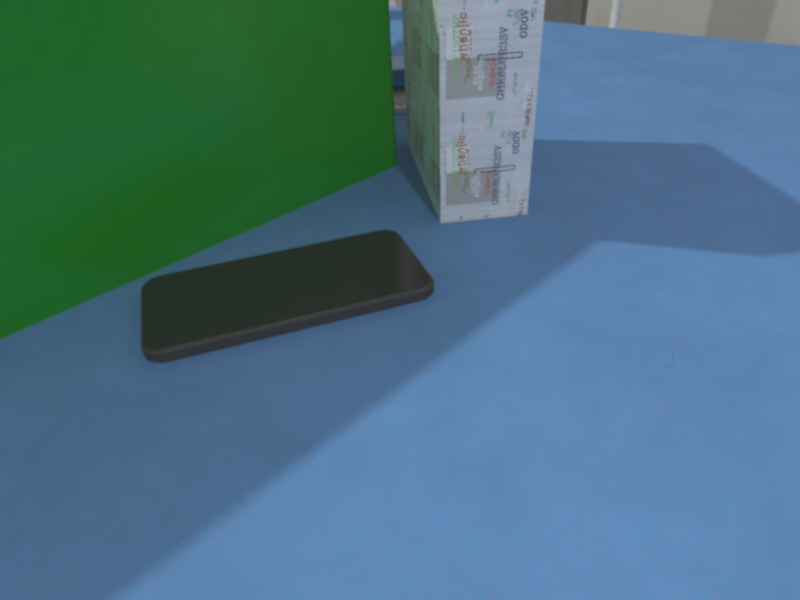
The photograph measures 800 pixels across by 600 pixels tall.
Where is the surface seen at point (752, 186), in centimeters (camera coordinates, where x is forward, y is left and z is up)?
(40.5, -23.7, 7.6)

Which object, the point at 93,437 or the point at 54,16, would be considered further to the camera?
the point at 54,16

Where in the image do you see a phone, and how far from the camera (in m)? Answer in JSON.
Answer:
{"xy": [278, 294], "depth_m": 0.309}

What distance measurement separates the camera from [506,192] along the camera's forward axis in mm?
374

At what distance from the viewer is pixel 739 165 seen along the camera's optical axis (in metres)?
0.434

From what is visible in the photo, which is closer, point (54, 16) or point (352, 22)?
point (54, 16)

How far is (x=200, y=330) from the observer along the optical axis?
0.939 feet

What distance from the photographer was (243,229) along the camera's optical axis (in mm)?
383

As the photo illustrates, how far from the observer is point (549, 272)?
1.080 feet

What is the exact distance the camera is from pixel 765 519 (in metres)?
0.200

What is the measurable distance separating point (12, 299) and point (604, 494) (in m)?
0.286

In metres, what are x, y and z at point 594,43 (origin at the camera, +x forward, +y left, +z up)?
(0.760, -0.245, 0.324)

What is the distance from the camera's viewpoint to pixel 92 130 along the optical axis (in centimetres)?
29.6

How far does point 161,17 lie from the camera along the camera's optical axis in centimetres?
29.9

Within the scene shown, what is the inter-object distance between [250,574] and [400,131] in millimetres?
410

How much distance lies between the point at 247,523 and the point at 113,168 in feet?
0.660

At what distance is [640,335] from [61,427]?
257 millimetres

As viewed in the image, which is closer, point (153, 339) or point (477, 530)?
point (477, 530)
